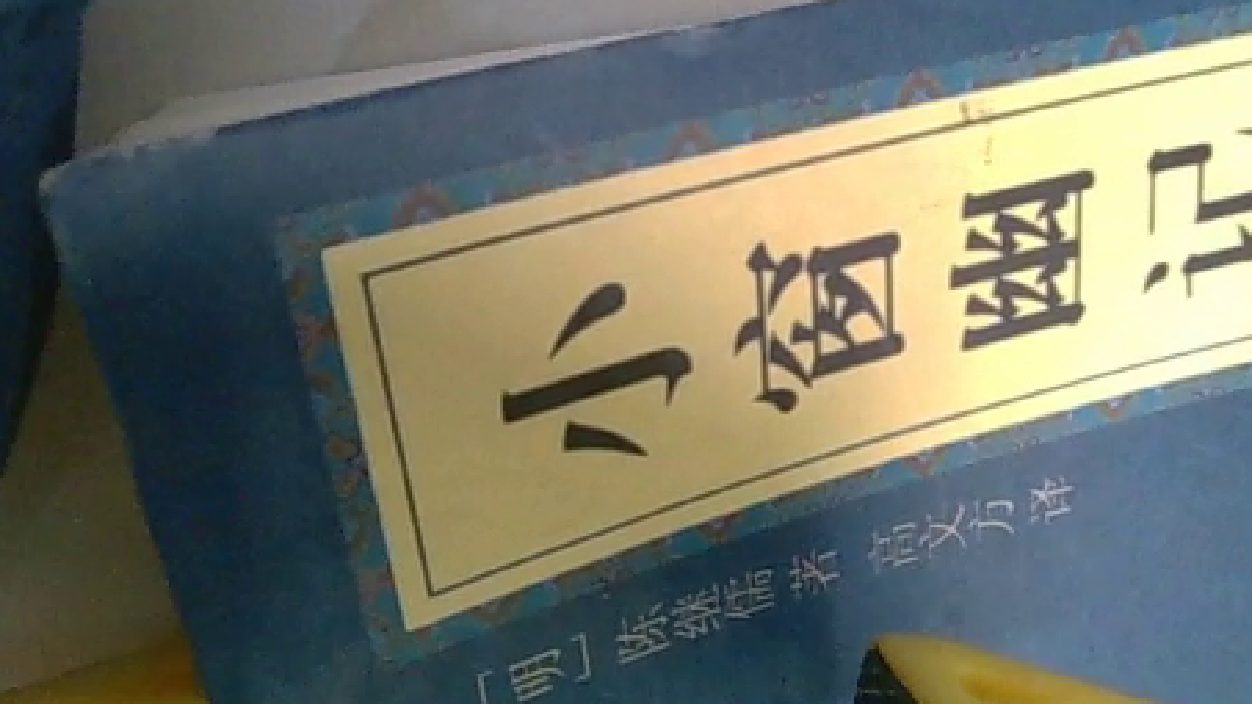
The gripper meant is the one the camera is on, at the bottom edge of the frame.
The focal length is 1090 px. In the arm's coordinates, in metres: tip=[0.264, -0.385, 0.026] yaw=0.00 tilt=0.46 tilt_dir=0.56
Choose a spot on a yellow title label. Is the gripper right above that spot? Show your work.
Yellow title label: at (595, 368)
Spot straight below the gripper: (582, 684)
Error right in the picture ≈ -0.003 m
Error up in the picture ≈ 0.031 m
Picture right, in the arm's axes = (cos(yaw), sin(yaw)) = (cos(0.00), sin(0.00)) = (1.000, 0.000)
Picture up, in the arm's axes = (-sin(yaw), cos(yaw)) = (0.000, 1.000)
Move = error right × picture right + error up × picture up = -0.003 × (1.000, 0.000) + 0.031 × (0.000, 1.000) = (-0.003, 0.031) m
Goal = tip + move = (0.264, -0.385) + (-0.003, 0.031) = (0.261, -0.354) m
Distance to move = √((-0.003)² + 0.031²) = 0.031 m
Lined up (within 0.02 m)? 0.031 ≥ 0.02, so no
